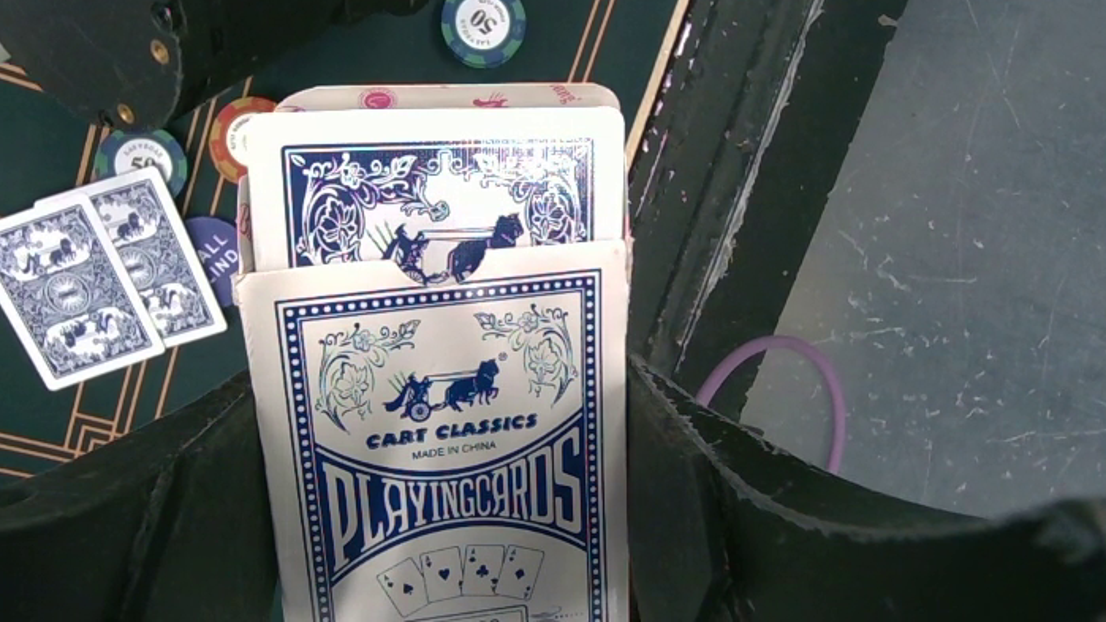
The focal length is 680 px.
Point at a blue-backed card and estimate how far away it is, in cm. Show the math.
Location: (43, 254)
Endpoints: (23, 212), (106, 372)
Apparent size = √((106 − 23)² + (372 − 212)²) = 180 px
Actual size ≈ 8.7 cm
Distance = focal length × actual size ÷ apparent size = 680 × 8.7 ÷ 180 = 32.9 cm
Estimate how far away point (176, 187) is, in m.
0.322
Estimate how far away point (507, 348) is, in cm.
11.5
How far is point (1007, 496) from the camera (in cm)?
42.9
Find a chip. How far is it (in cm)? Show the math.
Location: (481, 11)
Endpoints: (442, 22), (526, 22)
Apparent size = 526 − 442 = 84 px
Actual size ≈ 4.0 cm
Distance = focal length × actual size ÷ apparent size = 680 × 4.0 ÷ 84 = 32.4 cm
